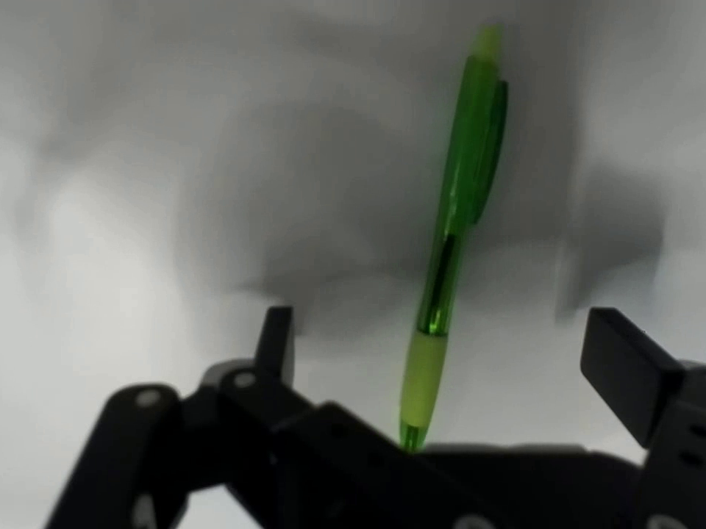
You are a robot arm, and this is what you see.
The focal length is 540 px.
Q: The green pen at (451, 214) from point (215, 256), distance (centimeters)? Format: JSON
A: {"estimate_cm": 7.0}
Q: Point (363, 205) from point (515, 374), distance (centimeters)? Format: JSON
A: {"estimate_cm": 8.1}
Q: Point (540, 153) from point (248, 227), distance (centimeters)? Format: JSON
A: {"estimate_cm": 8.9}
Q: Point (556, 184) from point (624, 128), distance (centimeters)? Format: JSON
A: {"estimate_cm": 2.5}
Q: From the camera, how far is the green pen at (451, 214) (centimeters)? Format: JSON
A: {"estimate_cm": 15.8}
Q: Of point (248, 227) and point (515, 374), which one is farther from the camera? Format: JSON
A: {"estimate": "point (515, 374)"}
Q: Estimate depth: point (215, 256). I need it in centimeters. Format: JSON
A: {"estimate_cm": 15.6}
